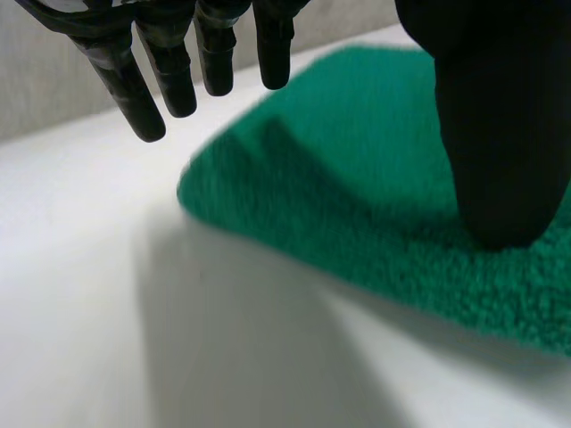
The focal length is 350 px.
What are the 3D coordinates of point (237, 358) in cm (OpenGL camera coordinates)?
(-2.5, -7.3, -18.0)

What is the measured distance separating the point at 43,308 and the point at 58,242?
0.219ft

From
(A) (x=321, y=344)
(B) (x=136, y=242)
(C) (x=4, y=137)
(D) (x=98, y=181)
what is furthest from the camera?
(C) (x=4, y=137)

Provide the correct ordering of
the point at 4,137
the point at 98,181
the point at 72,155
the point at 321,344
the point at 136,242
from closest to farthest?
the point at 321,344 < the point at 136,242 < the point at 98,181 < the point at 72,155 < the point at 4,137

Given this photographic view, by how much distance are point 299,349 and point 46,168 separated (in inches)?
14.85

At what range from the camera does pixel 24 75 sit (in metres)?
0.512

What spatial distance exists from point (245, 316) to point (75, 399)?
94 mm

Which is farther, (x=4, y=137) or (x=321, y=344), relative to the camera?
(x=4, y=137)

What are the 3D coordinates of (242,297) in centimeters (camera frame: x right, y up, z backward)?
(-2.6, -4.8, -20.9)

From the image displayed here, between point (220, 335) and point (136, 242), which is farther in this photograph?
point (136, 242)

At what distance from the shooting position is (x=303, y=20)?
62.8cm

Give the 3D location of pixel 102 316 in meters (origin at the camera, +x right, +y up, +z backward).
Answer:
(-0.112, -0.060, -0.211)

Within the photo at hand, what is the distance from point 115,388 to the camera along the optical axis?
0.177 m

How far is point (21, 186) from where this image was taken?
366mm

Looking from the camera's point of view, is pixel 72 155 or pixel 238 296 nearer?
pixel 238 296

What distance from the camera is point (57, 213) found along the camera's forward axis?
304 mm

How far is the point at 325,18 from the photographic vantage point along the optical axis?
2.100 ft

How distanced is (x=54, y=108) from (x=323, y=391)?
0.595 metres

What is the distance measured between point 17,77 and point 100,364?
1.709 feet

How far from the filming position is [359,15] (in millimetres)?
662

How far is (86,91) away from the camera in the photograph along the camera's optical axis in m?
0.550

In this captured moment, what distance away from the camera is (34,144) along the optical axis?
1.599 ft

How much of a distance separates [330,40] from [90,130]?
17.84 inches
